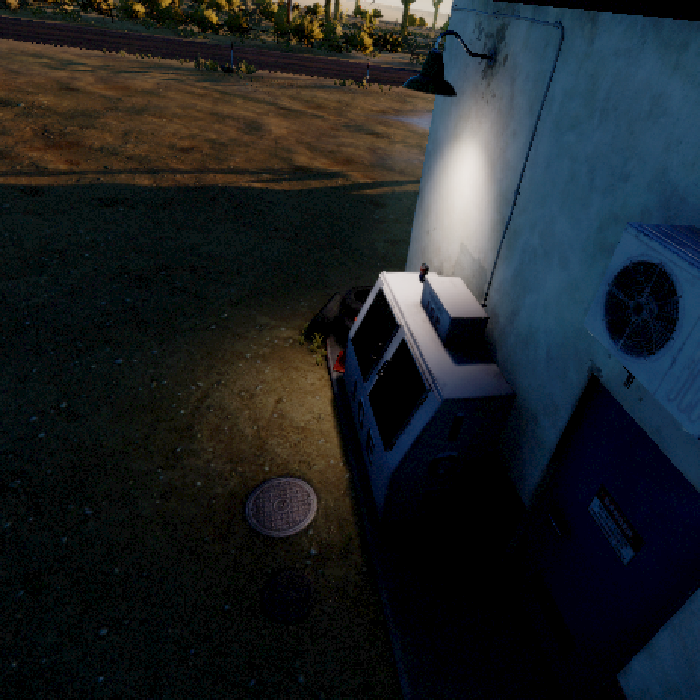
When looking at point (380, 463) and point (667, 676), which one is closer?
point (667, 676)

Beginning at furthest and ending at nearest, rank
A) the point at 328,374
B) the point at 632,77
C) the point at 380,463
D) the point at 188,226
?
the point at 188,226
the point at 328,374
the point at 380,463
the point at 632,77

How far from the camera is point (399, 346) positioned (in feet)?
14.1

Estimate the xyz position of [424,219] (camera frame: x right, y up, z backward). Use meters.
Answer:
(0.89, 1.54, -5.60)

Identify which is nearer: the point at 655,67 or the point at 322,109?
the point at 655,67

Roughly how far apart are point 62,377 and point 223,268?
3.13 m

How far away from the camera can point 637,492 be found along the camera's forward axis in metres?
2.61

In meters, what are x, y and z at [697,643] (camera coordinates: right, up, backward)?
(1.66, -1.40, -2.19)

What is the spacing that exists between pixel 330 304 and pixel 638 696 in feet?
16.3

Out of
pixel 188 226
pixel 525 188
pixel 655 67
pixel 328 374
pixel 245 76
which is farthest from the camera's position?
pixel 245 76

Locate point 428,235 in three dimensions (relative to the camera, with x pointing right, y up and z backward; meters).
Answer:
(0.92, 1.33, -5.47)

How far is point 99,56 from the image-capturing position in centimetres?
2229

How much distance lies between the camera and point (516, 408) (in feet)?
12.2

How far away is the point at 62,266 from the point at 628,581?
8.50m

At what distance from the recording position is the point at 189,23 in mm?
34411

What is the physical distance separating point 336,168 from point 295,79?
13.3 meters

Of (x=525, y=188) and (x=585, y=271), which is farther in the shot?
(x=525, y=188)

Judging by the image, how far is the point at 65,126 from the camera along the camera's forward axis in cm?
1409

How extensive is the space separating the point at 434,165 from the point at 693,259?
154 inches

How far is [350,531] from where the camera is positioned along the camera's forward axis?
4.45 m

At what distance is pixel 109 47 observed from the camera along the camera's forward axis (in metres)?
24.2

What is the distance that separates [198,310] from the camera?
7.36 metres

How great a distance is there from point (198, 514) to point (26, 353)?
11.5 ft
